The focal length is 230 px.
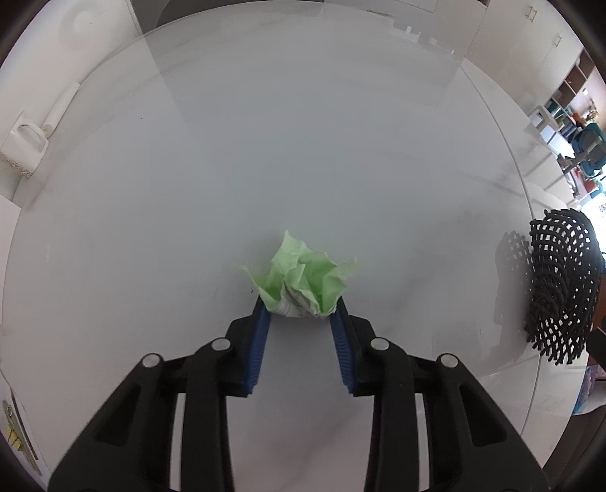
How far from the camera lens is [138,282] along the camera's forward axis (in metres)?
0.127

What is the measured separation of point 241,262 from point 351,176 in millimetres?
92

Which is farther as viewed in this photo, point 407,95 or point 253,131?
point 407,95

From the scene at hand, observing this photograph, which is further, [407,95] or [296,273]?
[407,95]

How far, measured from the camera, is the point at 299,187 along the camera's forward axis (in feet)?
0.484

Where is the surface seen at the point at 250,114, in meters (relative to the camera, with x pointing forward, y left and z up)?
(0.169, 0.040, 0.109)

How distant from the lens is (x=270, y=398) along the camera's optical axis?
4.29 inches

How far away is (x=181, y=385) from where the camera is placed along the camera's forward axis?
64 mm

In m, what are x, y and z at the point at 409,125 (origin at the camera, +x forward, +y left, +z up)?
(0.170, -0.099, 0.108)

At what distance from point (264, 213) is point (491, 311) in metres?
0.176

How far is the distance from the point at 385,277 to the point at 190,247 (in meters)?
0.120

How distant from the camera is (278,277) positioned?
4.61 inches

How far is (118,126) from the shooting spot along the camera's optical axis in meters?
0.174

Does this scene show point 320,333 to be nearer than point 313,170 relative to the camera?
Yes

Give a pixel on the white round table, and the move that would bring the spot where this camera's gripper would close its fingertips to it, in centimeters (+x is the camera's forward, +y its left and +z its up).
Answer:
(265, 151), offset (2.6, 2.3, 10.2)

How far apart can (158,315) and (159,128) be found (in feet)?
0.540

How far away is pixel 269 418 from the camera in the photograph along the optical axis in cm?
10.5

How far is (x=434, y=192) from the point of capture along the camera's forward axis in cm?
14.9
